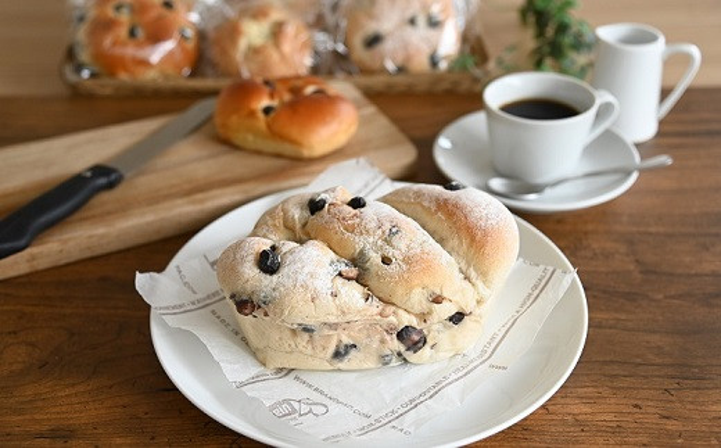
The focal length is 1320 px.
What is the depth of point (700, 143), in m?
0.988
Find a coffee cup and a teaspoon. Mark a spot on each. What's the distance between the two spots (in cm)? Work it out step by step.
Coffee cup: pixel (544, 122), depth ≈ 90.1 cm
Teaspoon: pixel (541, 187), depth ≈ 90.9 cm
Difference across the image ≈ 4.4 cm
Depth difference = 90.9 - 90.1 = 0.8 cm
Straight-line distance = √(difference across the image² + depth difference²) = √(4.4² + 0.8²) = 4.5 cm
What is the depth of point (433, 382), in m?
0.742
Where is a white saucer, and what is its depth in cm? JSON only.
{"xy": [569, 196], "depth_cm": 90.9}
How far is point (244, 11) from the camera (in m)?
1.097
